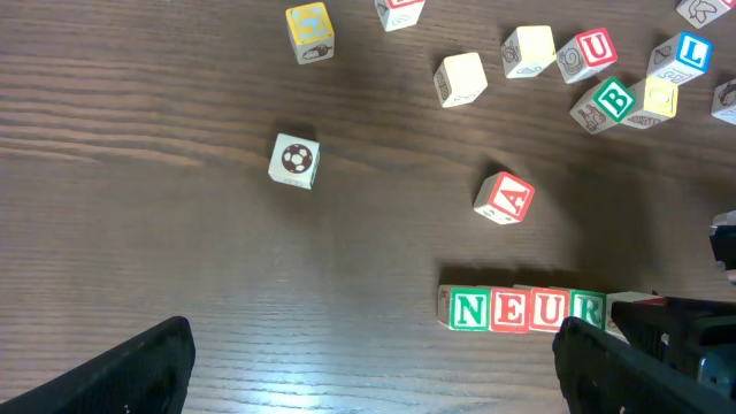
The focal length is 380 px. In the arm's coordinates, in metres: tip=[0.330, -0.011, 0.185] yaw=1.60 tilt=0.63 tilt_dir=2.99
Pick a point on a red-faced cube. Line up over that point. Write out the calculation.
Red-faced cube: pixel (507, 193)
Where the gripper would land: (335, 292)
Gap right in the image ≈ 0.125 m
Gap up in the image ≈ 0.074 m
Image right, in the arm's axes = (cos(yaw), sin(yaw)) = (cos(1.60), sin(1.60)) = (-0.029, 1.000)
Image up, in the arm's axes = (-sin(yaw), cos(yaw)) = (-1.000, -0.029)
Move = gap right × image right + gap up × image up = 0.125 × (-0.029, 1.000) + 0.074 × (-1.000, -0.029) = (-0.078, 0.123) m
Goal = tip + move = (0.330, -0.011) + (-0.078, 0.123) = (0.252, 0.112) m
Length of the move = √((-0.078)² + 0.123²) = 0.146 m
Lined up to begin with (within 0.02 m)? 0.146 ≥ 0.02, so no
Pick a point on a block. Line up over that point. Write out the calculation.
Block: pixel (307, 17)
Where the gripper would land: (335, 292)
Gap right in the image ≈ -0.027 m
Gap up in the image ≈ 0.202 m
Image right, in the arm's axes = (cos(yaw), sin(yaw)) = (cos(1.60), sin(1.60)) = (-0.029, 1.000)
Image up, in the arm's axes = (-sin(yaw), cos(yaw)) = (-1.000, -0.029)
Move = gap right × image right + gap up × image up = -0.027 × (-0.029, 1.000) + 0.202 × (-1.000, -0.029) = (-0.201, -0.033) m
Goal = tip + move = (0.330, -0.011) + (-0.201, -0.033) = (0.129, -0.044) m
Length of the move = √((-0.201)² + (-0.033)²) = 0.204 m
Lined up to begin with (within 0.02 m)? 0.204 ≥ 0.02, so no
